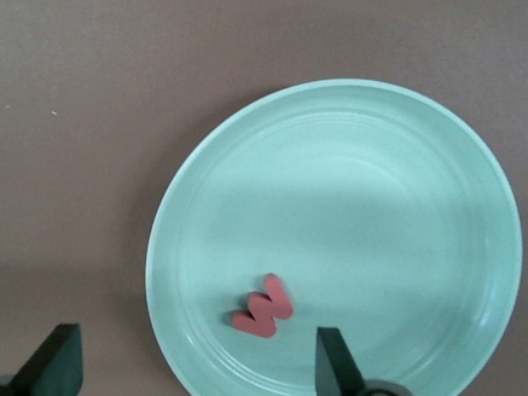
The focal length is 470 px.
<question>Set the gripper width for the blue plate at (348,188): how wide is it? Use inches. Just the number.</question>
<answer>7.7</answer>
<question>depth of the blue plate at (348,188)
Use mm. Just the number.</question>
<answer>256</answer>
